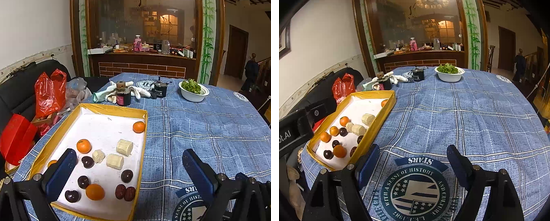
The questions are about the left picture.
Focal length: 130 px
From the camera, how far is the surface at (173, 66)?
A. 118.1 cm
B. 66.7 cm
A.
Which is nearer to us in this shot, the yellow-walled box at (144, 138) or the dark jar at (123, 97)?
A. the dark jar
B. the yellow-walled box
B.
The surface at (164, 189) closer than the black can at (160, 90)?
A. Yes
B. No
A.
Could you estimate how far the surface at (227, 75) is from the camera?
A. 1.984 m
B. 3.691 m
B.
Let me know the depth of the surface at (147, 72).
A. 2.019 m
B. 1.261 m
B.
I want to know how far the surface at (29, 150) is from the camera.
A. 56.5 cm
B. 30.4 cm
A.
